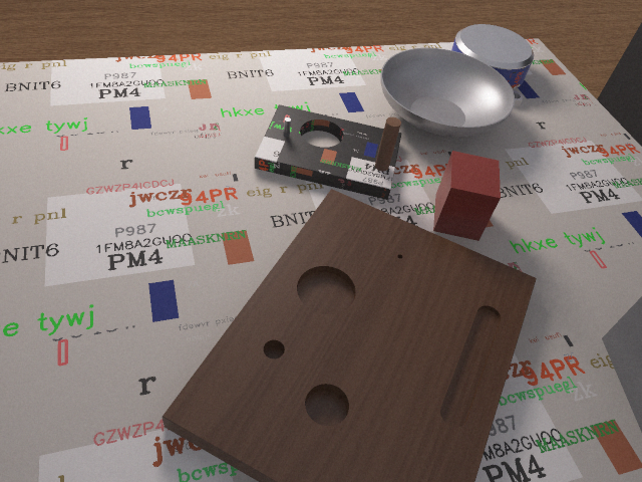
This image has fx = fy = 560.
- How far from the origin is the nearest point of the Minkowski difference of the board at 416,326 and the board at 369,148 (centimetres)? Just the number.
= 2
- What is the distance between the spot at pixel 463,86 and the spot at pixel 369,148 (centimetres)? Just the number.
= 15
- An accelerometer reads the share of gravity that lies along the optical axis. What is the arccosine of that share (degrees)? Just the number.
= 41
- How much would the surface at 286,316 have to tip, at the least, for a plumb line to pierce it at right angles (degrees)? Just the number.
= 0
